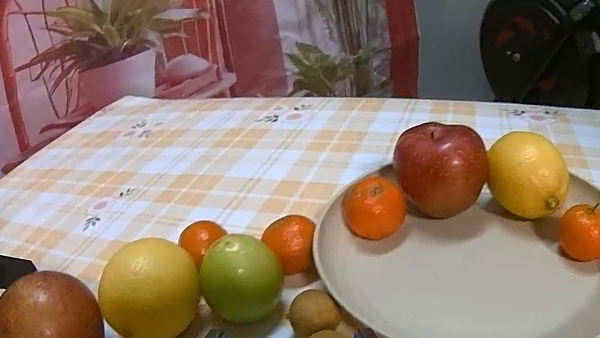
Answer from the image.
If paper is unrolled rightward across the image from beyond both, which of the big yellow citrus @ x=148, y=288 or the red apple @ x=439, y=169 vanishes under it first? the big yellow citrus
Would a block dropped immediately to the image-left of the red-brown fruit @ x=48, y=330 crowd the space between the red-brown fruit @ x=48, y=330 and the lemon @ x=527, y=176? no
Which direction should a lid resting on the red-brown fruit @ x=48, y=330 be shifted in the image to cover the lemon @ x=527, y=176 instead, left or right? right
Which of the green fruit @ x=241, y=276 or the red apple @ x=439, y=169 could be slid left, as the camera sees it, without getting any closer to the other? the green fruit
To tow the beige plate @ x=476, y=293 toward the nearer side edge of the picture, do you pull it right? yes
